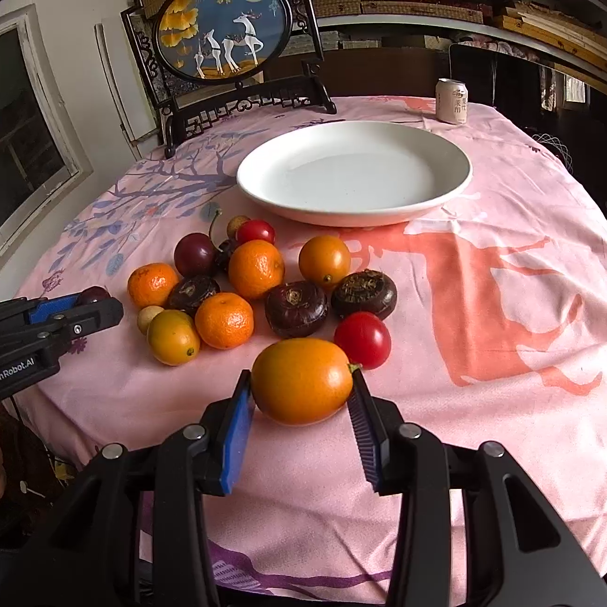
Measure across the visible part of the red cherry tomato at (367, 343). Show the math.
Actual span ≈ 3.3 cm
Opposite edges: (346, 316), (383, 364)
Apparent span = √((383 - 346)² + (364 - 316)²) = 61 px
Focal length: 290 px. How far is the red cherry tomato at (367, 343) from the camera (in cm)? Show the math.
Distance from the camera = focal length × actual span / apparent span = 290 × 3.3 / 61 = 15.7 cm
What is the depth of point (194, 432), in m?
0.075
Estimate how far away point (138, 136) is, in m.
1.198
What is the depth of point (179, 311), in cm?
18.2
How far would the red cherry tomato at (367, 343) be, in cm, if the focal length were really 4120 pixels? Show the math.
Distance from the camera = focal length × actual span / apparent span = 4120 × 3.3 / 61 = 222.9 cm
